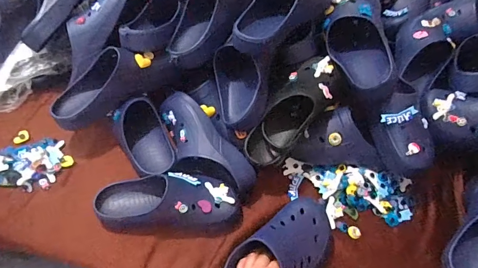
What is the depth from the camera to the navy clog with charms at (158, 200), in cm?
63.4
